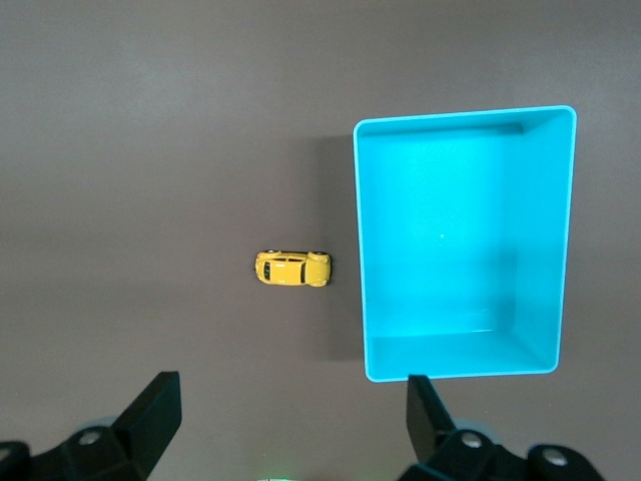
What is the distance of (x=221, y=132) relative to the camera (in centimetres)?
52.6

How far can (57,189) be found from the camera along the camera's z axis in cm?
55.0

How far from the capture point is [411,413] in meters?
0.14

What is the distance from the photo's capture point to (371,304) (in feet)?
1.88

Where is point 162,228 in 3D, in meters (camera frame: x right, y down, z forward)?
(-0.231, -0.019, 0.558)

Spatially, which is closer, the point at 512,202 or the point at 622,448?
the point at 512,202

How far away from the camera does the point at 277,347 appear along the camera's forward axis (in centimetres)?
59.3

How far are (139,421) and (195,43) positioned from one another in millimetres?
509

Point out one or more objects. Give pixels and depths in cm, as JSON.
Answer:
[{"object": "yellow beetle car", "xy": [291, 270], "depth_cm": 53.2}]

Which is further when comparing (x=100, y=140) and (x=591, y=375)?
(x=591, y=375)

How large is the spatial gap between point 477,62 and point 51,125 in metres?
0.58

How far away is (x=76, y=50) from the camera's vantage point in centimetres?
50.8

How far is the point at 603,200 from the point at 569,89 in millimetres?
160

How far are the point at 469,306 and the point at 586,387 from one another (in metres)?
0.23

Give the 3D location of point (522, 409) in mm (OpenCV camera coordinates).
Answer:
(313, 263, 604)

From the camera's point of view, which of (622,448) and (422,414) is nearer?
(422,414)

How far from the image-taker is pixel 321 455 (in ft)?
2.07

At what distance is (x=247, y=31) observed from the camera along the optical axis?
1.632ft
